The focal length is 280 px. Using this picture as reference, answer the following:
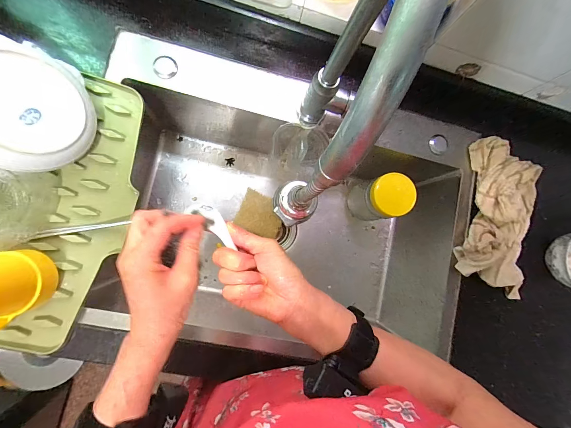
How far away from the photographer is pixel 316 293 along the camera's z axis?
0.308m

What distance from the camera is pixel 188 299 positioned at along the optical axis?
11.00 inches

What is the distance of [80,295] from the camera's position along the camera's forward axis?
397mm

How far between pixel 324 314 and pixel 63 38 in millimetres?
558

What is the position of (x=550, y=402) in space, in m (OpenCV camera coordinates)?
(0.502, 0.358, 0.527)

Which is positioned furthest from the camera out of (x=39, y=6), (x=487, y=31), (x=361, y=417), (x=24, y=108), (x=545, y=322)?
(x=545, y=322)

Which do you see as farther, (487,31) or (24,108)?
(487,31)

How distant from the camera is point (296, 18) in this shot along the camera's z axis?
1.375 ft

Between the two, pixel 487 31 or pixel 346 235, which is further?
pixel 346 235

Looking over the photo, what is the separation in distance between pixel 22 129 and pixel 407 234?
2.211 feet

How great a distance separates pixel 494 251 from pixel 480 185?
0.377ft

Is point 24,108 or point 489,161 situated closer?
point 24,108

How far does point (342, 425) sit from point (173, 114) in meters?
0.603

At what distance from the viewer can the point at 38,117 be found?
0.345 meters

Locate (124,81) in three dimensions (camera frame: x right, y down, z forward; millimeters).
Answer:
(-250, -206, 434)

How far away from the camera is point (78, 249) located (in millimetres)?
402

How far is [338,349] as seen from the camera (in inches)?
11.91

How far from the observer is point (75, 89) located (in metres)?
0.370

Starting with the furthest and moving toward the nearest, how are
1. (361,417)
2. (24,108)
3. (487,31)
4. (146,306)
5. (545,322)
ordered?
(545,322)
(487,31)
(24,108)
(146,306)
(361,417)

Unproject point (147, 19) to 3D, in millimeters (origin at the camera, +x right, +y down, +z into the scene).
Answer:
(-219, -309, 443)

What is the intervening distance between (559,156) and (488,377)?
473mm

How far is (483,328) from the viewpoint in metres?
0.523

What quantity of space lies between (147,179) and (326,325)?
1.601 feet
